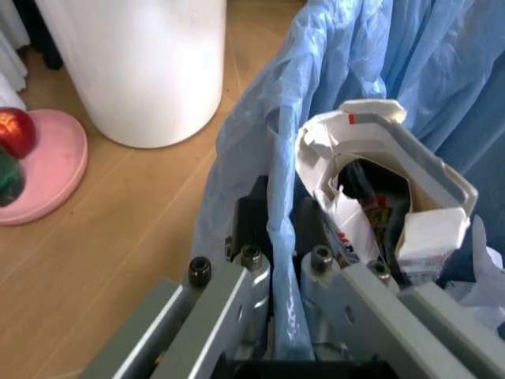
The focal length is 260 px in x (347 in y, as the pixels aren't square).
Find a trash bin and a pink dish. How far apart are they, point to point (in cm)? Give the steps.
Trash bin: at (144, 61), depth ≈ 44.5 cm
Pink dish: at (53, 169), depth ≈ 52.6 cm
Gap across the image ≈ 26.2 cm
Depth gap = 52.6 − 44.5 = 8.1 cm
Straight-line distance = √(gap across the image² + depth gap²) = √(26.2² + 8.1²) = 27.4 cm
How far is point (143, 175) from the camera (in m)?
0.554
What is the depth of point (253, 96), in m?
0.123
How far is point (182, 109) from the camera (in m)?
0.542
